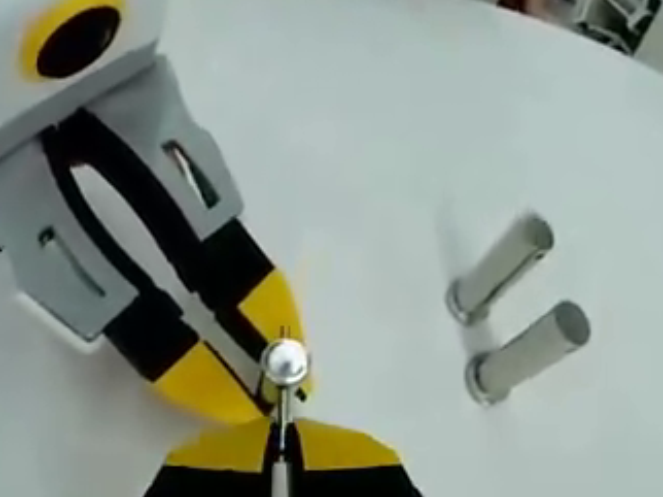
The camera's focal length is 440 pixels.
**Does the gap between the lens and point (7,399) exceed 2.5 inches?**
yep

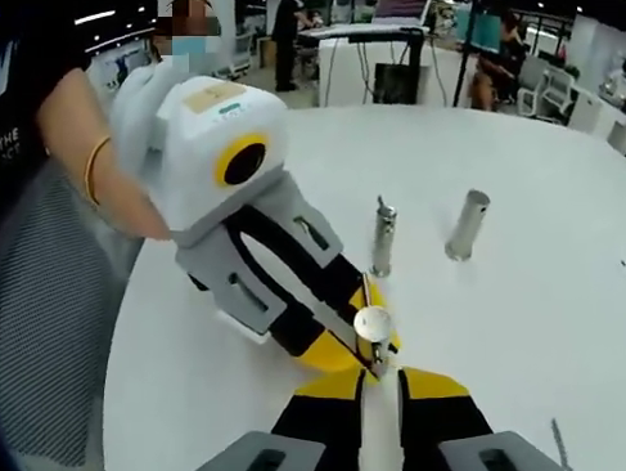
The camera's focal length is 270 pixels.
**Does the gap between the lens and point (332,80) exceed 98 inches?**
nope

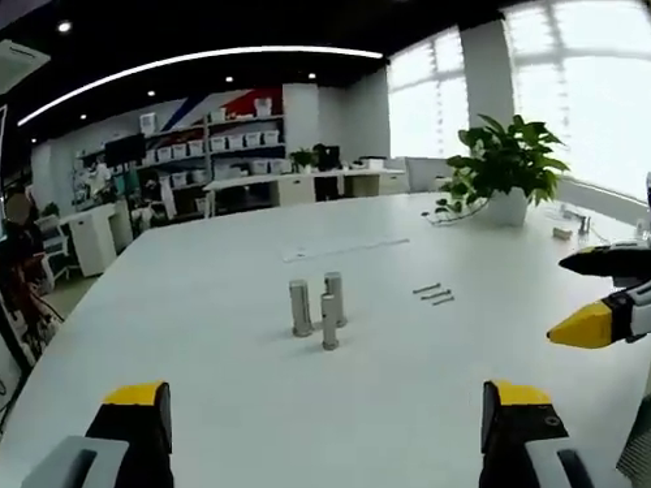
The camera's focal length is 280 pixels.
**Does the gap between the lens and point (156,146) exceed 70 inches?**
yep

